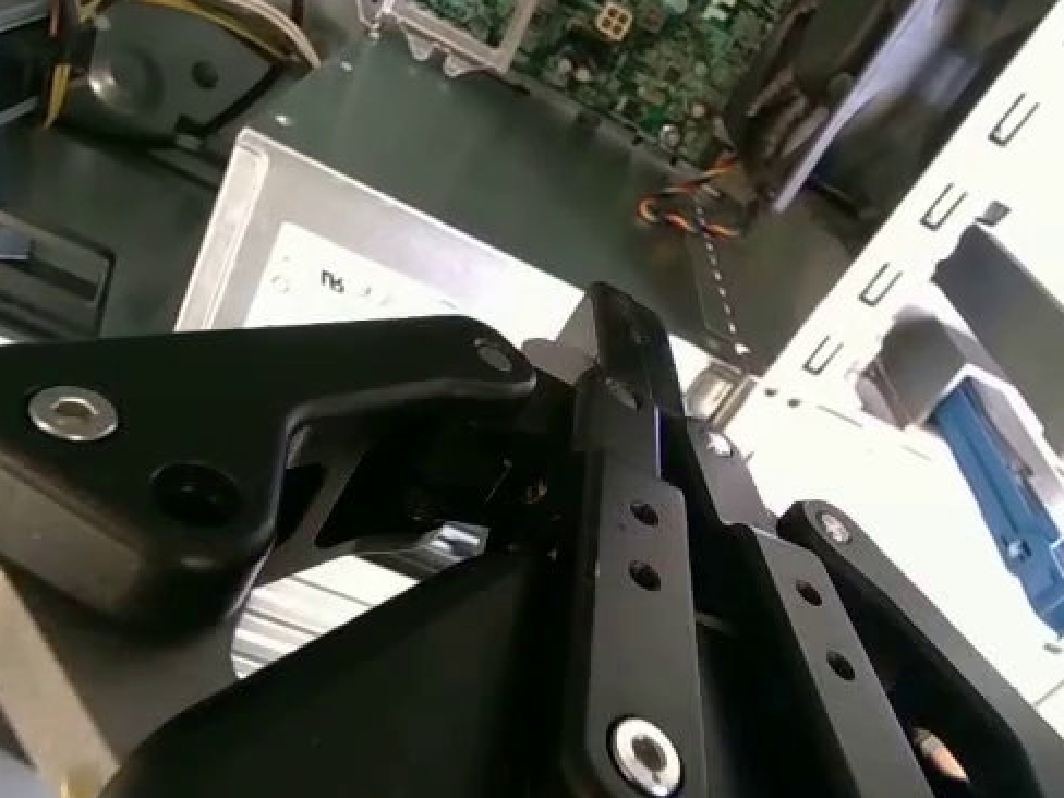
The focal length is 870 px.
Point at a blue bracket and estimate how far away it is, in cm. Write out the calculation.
Location: (1025, 533)
Opposite edges: (985, 524), (1036, 499)
Apparent span = sqrt((1036 - 985)**2 + (524 - 499)**2) = 57 px
Real span ~ 2.0 cm
Distance = focal length * real span / apparent span = 870 * 2.0 / 57 = 30.5 cm
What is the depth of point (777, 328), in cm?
22.8
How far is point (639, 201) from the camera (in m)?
0.299
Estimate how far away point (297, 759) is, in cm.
5.8
